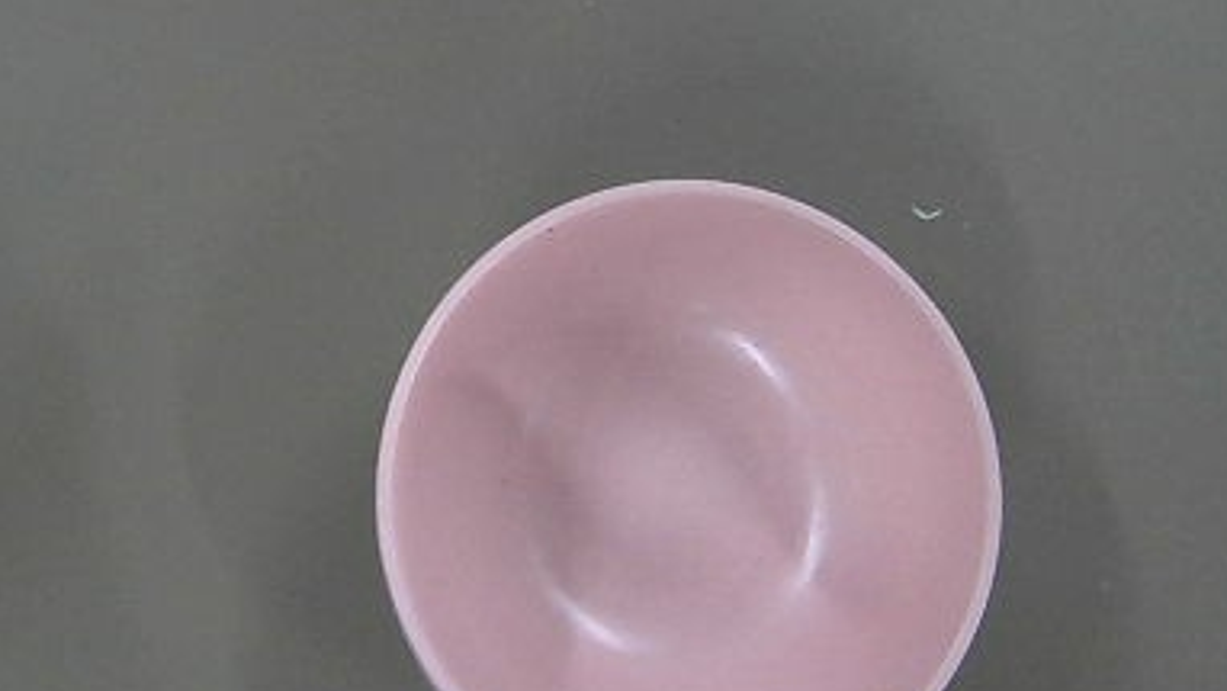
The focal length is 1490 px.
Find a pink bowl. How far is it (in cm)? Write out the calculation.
Location: (688, 470)
Edge pixels: (380, 501), (997, 501)
Apparent span = 997 - 380 = 617 px
Actual span ≈ 13.0 cm
Depth = focal length × actual span / apparent span = 1490 × 13.0 / 617 = 31.4 cm
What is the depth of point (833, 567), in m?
0.337
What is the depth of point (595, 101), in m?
0.358
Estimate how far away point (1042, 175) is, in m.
0.358
